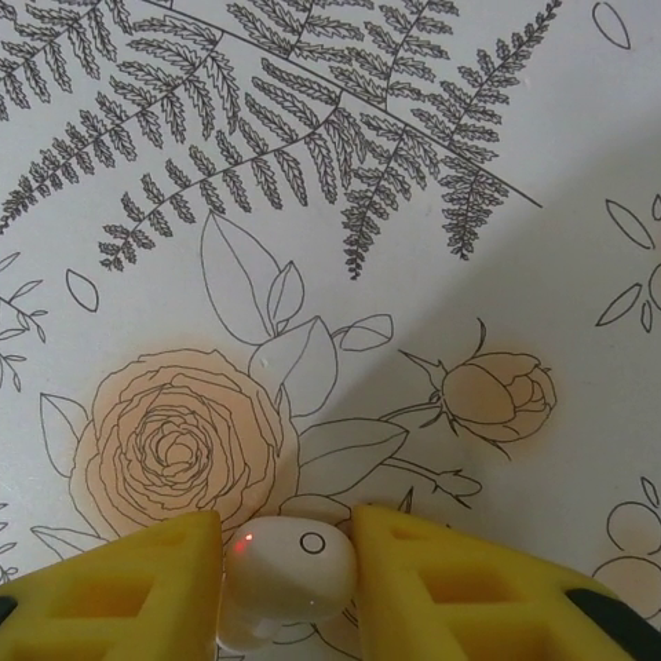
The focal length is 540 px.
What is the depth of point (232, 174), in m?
0.099
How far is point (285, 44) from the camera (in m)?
0.099
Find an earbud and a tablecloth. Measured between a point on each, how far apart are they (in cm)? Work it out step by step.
Earbud: pixel (291, 576), depth ≈ 8.4 cm
Tablecloth: pixel (580, 413), depth ≈ 9.3 cm
Offset in the image plane ≈ 5.6 cm
Depth offset = 9.3 - 8.4 = 0.9 cm
Straight-line distance = √(offset in the image plane² + depth offset²) = √(5.6² + 0.9²) = 5.7 cm
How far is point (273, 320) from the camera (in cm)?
9.8
